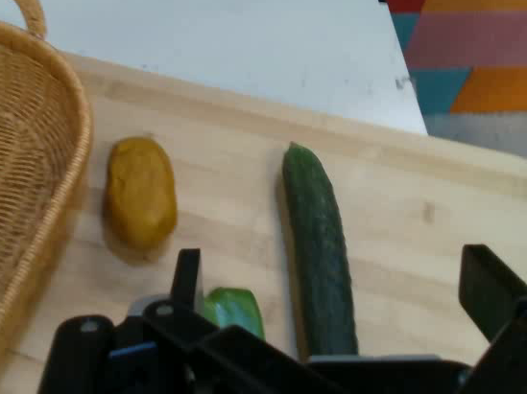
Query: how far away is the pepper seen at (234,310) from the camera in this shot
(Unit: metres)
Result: Estimated at 0.406 metres.
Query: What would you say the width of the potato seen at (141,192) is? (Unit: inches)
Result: Somewhere near 2.0 inches.
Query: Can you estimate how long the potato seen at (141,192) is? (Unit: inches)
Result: Around 3.5 inches long.
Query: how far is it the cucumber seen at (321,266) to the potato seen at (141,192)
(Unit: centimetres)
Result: That's roughly 14.2 centimetres.
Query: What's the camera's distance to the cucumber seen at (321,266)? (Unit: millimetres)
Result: It's about 421 millimetres away.
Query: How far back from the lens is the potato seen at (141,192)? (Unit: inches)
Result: The potato seen at (141,192) sits about 16.9 inches away.
